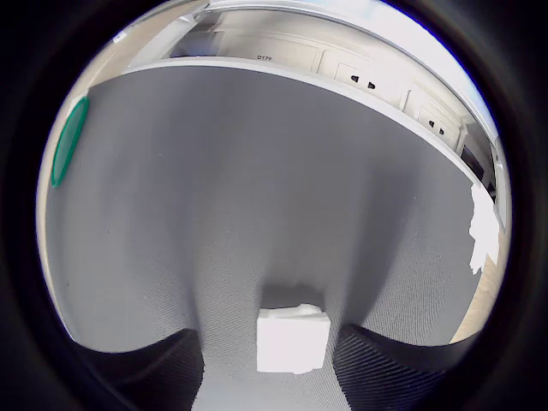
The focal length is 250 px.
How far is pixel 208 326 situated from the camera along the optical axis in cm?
7.8

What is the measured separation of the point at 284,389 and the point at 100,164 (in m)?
0.141

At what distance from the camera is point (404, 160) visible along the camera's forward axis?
7.8 cm

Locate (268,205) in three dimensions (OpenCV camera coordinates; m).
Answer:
(-0.003, -0.002, 0.079)

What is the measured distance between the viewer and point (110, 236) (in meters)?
0.082

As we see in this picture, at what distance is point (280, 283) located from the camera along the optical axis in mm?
78

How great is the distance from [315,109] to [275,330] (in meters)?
0.078

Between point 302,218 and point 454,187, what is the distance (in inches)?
2.96

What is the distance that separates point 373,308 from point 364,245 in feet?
0.084

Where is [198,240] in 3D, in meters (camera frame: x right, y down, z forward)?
(-0.027, 0.010, 0.080)

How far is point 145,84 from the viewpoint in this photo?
0.085 m

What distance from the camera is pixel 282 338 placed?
0.226ft

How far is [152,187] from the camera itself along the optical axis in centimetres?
8.1

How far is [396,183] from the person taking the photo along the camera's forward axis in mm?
78

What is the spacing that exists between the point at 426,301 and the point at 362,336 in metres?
0.041

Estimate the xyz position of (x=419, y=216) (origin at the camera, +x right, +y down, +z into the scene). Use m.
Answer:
(0.055, 0.002, 0.077)

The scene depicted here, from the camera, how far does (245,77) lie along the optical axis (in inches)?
3.23

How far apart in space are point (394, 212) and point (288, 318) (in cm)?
5.2
